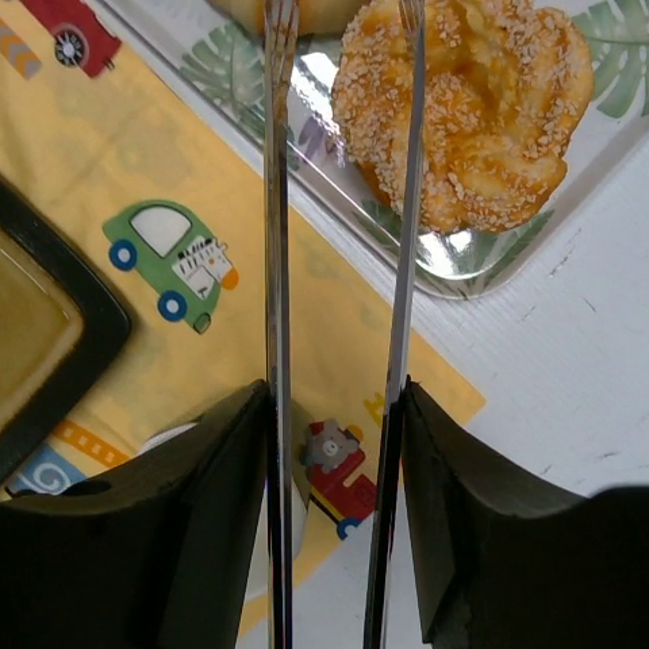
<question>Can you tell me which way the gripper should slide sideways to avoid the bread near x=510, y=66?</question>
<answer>left</answer>
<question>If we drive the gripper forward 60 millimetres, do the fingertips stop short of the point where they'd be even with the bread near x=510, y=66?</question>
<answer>yes</answer>
